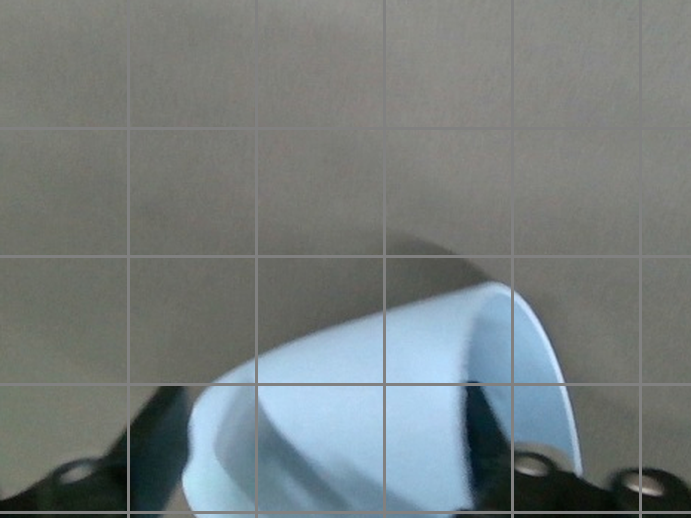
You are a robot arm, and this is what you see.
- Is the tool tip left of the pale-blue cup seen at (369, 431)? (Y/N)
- Y
